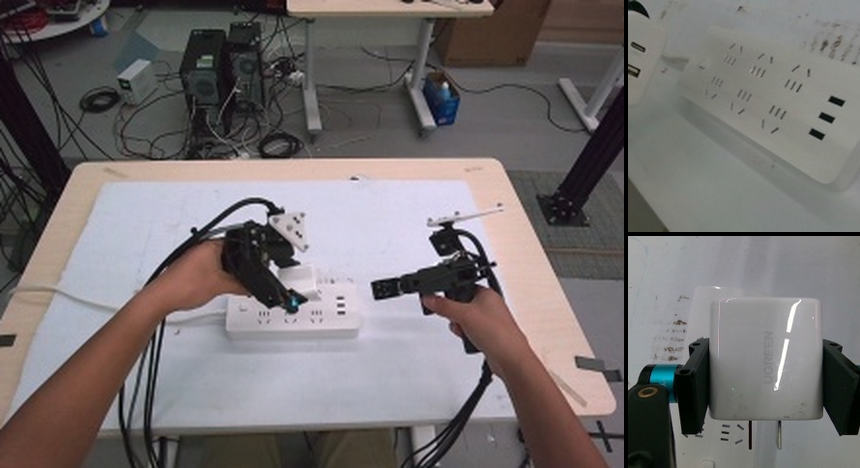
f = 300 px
From this vantage point, how far off is the surface at (662,170)?
Answer: 34.5 cm
I'd like to know which is nearer the camera: the surface at (747,230) or the surface at (824,126).
Answer: The surface at (824,126)
The surface at (773,55) — depth?
Answer: 27.0 cm
Estimate the distance between the camera and the surface at (715,162).
Answer: 30.3 cm
